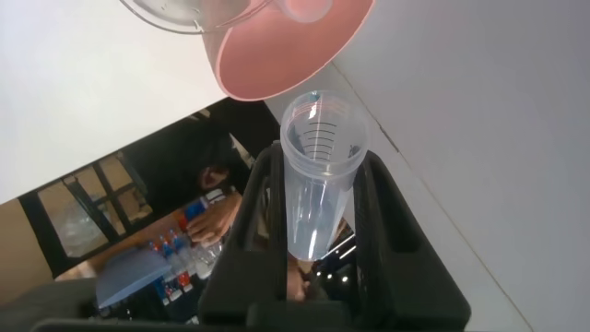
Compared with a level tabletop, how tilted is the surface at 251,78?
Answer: 70 deg
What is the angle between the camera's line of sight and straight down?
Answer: 81 deg
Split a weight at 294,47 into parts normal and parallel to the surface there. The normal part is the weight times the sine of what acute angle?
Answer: 19 deg
